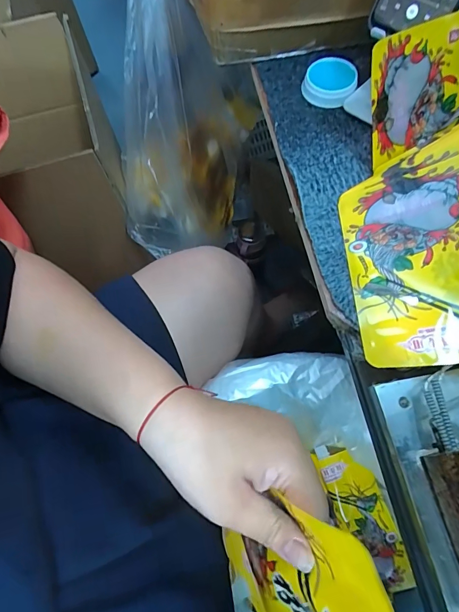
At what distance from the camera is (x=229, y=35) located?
429 mm

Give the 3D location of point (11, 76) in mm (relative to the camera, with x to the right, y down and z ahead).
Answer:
(-593, -626, 1034)

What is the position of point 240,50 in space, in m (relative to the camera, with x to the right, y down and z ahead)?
(0.013, -0.301, 0.444)

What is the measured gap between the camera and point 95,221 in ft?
2.25

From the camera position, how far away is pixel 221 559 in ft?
1.12

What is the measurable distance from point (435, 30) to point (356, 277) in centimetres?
22.1

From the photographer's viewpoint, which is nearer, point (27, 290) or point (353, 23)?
point (27, 290)

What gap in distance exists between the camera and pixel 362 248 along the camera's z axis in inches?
13.93

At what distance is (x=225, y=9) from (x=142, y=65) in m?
0.21

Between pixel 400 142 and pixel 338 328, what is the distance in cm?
19.8

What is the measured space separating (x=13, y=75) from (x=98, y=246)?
27.05 inches

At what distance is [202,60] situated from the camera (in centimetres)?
65.3

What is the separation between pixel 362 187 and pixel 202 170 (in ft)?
1.61

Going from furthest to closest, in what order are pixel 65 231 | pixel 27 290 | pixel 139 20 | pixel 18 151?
pixel 18 151
pixel 65 231
pixel 139 20
pixel 27 290

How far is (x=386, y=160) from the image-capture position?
1.240 ft

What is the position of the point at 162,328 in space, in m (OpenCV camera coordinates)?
(-0.087, 0.029, 0.489)

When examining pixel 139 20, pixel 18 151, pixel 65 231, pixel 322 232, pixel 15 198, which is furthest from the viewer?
pixel 18 151

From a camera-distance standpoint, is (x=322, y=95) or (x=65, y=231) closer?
(x=322, y=95)

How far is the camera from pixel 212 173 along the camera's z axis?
788 mm

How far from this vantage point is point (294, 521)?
230 millimetres

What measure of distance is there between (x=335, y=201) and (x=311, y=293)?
52.2cm

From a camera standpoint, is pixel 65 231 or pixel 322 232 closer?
pixel 322 232

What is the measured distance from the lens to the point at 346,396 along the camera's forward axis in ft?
1.47
